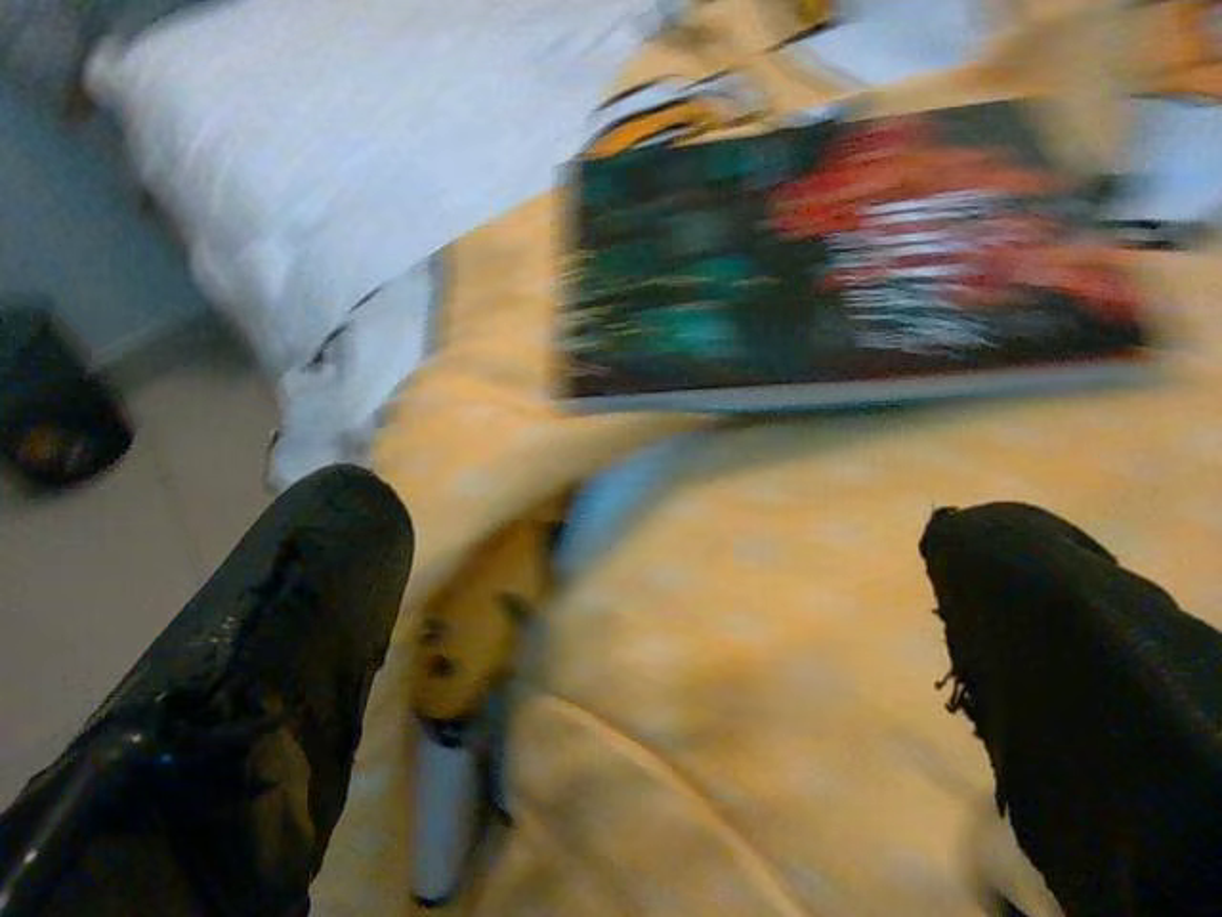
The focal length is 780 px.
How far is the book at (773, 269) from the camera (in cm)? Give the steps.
Actual span ≈ 17.9 cm
Edges: (565, 290), (1099, 237)
Span in the image = √((1099 - 565)² + (290 - 237)²) = 537 px
Distance from the camera = focal length · actual span / span in the image = 780 · 17.9 / 537 = 26.0 cm
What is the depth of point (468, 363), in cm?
28.4
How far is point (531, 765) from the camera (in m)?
0.225
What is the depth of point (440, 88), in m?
0.637
